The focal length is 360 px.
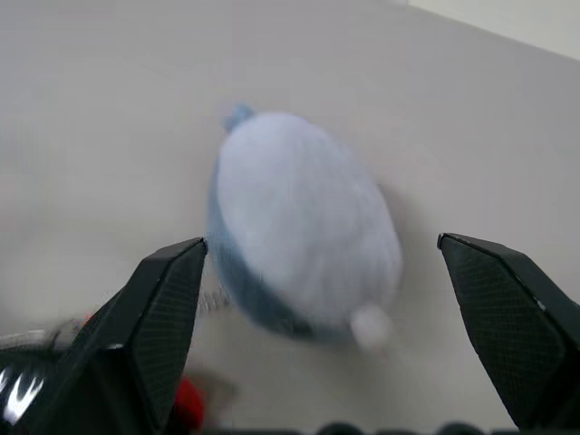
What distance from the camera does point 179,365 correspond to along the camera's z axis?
79 millimetres

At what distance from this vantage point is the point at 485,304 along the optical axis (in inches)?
3.23

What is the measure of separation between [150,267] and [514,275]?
0.076 meters

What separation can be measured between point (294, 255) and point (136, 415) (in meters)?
0.059

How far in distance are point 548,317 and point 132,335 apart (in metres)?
0.073

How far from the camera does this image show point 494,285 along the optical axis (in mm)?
79

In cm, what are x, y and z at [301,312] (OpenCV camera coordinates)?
(0.5, 2.8, 10.5)

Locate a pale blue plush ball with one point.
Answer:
(304, 227)

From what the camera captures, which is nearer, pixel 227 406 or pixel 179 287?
pixel 179 287

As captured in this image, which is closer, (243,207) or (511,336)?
(511,336)

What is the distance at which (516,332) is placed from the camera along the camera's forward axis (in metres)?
0.071

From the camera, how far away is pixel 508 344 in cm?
7.3

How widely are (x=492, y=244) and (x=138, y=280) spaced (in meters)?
0.084

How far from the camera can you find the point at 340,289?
11.0 cm

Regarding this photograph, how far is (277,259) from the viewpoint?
10.7cm

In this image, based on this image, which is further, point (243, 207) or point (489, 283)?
point (243, 207)

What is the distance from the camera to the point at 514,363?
7.1 cm

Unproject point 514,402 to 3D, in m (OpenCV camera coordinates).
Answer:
(0.046, 0.037, 0.071)
